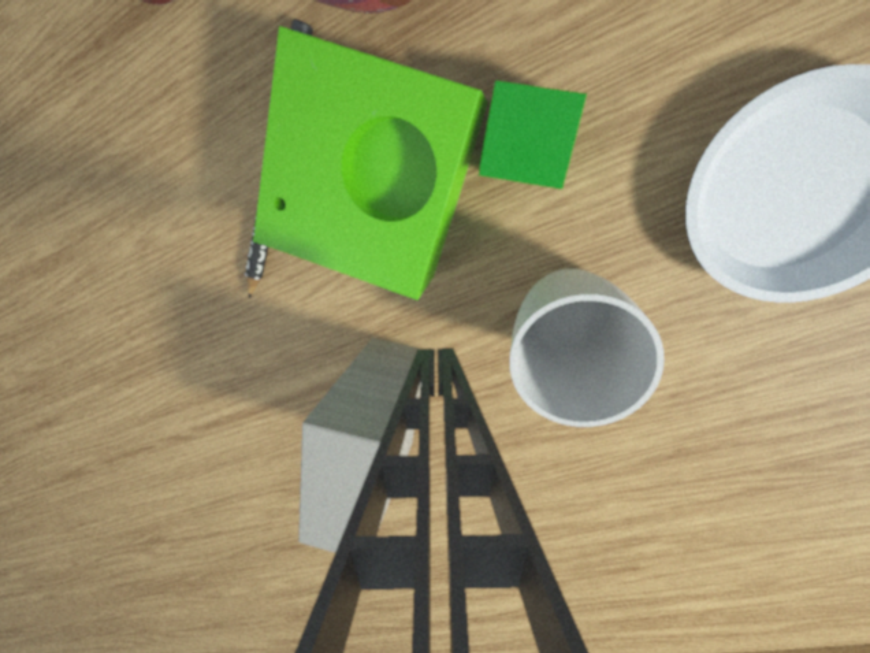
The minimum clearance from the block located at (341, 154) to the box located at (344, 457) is 4.5 centimeters.
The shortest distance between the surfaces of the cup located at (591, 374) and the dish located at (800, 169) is 3.5 centimeters.
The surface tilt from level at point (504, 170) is 0 deg.
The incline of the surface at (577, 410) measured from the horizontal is 89 deg.
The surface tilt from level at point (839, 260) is 59 deg.
